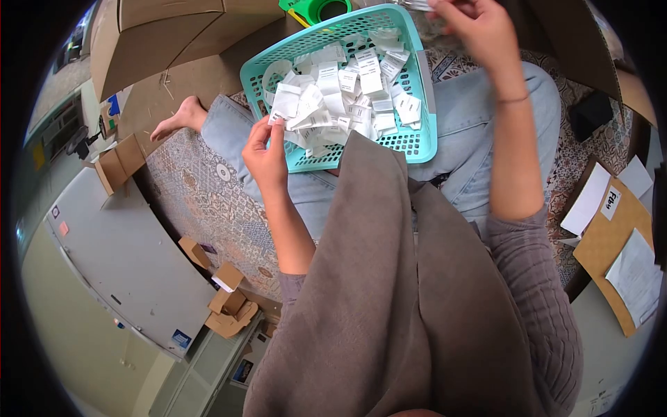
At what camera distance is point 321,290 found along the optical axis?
0.524 ft

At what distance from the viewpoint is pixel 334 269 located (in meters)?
0.177

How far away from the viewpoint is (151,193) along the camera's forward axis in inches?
42.34

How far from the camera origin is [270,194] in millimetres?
276

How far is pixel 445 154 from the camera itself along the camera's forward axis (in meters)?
0.314

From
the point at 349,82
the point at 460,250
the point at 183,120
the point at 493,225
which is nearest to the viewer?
the point at 460,250

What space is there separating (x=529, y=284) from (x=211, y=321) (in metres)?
2.144

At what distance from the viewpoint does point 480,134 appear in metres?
0.241

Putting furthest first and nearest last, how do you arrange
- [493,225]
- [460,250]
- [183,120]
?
[183,120]
[493,225]
[460,250]

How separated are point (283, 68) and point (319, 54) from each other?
8.4cm

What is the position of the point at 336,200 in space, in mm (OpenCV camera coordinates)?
(-8, -17, 224)

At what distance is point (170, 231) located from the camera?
4.225ft

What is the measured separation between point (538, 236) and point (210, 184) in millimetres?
976

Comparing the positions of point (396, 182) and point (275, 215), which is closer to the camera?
point (396, 182)

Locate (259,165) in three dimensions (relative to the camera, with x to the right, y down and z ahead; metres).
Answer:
(-0.108, -0.066, 0.254)

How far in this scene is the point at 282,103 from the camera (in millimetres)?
258

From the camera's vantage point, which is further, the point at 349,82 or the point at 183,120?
the point at 183,120

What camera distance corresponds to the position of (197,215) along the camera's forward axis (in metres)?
0.991

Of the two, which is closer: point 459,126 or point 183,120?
point 459,126

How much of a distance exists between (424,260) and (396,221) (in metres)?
0.052

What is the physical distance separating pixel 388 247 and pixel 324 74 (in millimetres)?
315

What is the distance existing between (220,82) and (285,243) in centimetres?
49.5

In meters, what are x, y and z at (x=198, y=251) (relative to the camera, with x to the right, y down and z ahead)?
(-1.090, 0.259, 1.305)
